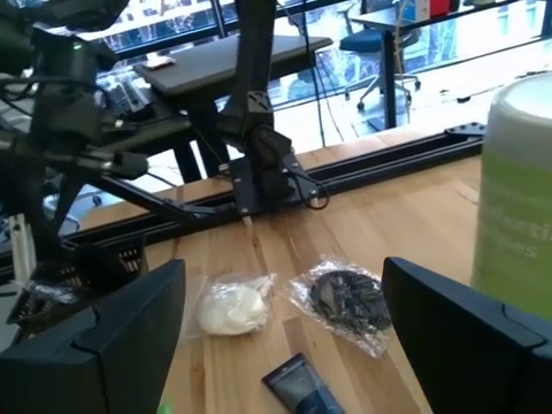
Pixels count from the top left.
alignment move for the white soft packet?
a: 4 cm to the left, 18 cm up b: 4 cm to the right, 18 cm down c: 4 cm to the left, 18 cm down d: 4 cm to the right, 18 cm up
Answer:
c
Could you work out how far sideways the hand must move to line up with the tall white-and-green canister?
a: 17 cm to the right b: 17 cm to the left
Answer:
a
How far does the hand have to reach forward to get level with the white soft packet?
a: 50 cm b: 24 cm
Answer:
b
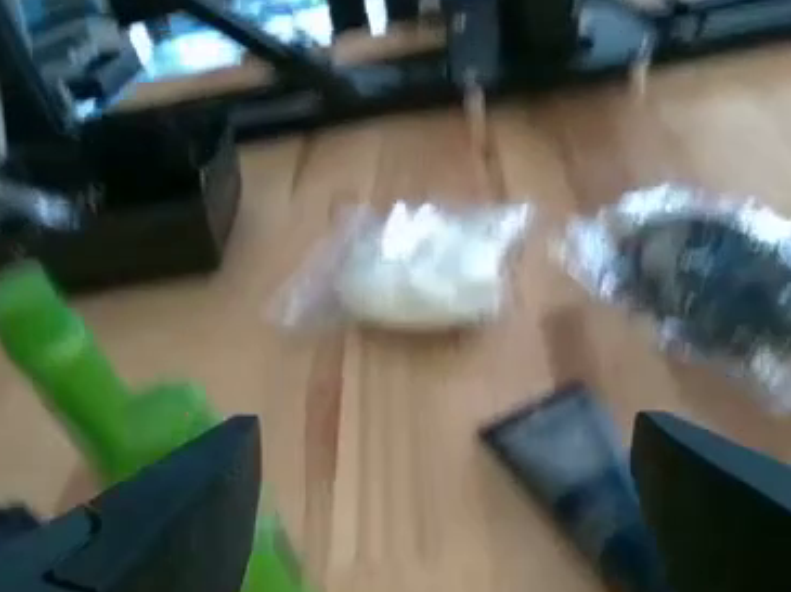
alignment move for the navy tube at pixel x=586, y=478?
a: 5 cm to the right, 7 cm down b: 5 cm to the left, 7 cm down c: 5 cm to the left, 7 cm up d: 5 cm to the right, 7 cm up
Answer:
a
How far does the hand have to reach forward to get level with the white soft packet at pixel x=423, y=263?
a: 20 cm b: 13 cm
Answer:
a
